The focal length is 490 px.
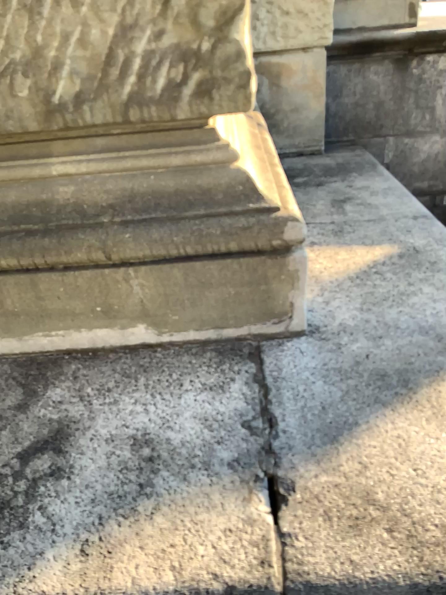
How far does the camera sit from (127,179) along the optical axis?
1.23 m

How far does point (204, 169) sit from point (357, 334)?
0.58 metres

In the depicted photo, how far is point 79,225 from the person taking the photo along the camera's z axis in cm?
119

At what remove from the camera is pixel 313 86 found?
8.98 feet

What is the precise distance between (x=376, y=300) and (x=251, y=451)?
664mm

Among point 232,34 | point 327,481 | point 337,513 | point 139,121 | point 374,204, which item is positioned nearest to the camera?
point 337,513

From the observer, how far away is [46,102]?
111 cm

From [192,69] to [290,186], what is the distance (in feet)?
4.45

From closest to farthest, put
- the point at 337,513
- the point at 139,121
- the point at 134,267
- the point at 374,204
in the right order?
1. the point at 337,513
2. the point at 139,121
3. the point at 134,267
4. the point at 374,204

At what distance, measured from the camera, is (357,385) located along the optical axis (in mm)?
1120

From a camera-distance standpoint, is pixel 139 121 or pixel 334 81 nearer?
pixel 139 121

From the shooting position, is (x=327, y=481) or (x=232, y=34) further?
(x=232, y=34)

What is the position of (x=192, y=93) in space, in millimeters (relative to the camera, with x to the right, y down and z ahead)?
(-65, -442, 1096)

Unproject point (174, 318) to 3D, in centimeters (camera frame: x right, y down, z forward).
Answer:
(-12, 7, 127)

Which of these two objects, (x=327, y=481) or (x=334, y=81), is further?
(x=334, y=81)

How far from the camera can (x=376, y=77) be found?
296cm

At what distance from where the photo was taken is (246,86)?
3.66 ft

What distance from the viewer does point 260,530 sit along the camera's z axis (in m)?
0.84

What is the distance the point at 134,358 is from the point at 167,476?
0.40 metres

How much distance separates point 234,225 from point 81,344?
53 cm

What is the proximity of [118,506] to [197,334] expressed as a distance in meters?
0.50

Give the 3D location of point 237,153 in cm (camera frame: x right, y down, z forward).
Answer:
(4, -34, 121)

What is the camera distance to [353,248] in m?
1.75
